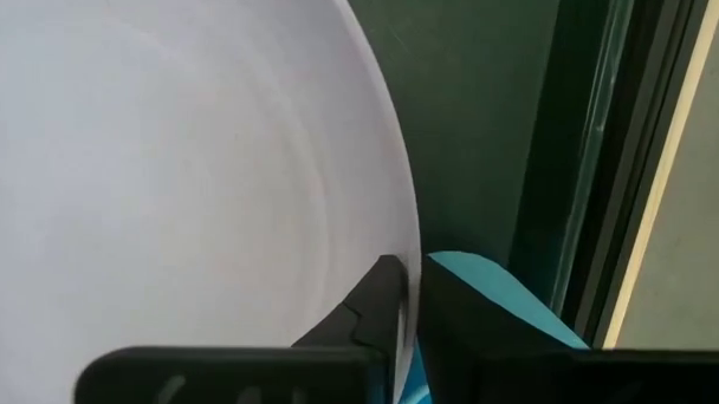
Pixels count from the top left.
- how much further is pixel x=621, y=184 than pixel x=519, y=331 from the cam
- 116 millimeters farther.
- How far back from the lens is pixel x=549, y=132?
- Roughly 182 millimeters.
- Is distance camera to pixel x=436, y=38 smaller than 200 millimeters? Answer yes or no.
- yes
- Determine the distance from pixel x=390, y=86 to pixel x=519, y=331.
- 136 millimeters or so.
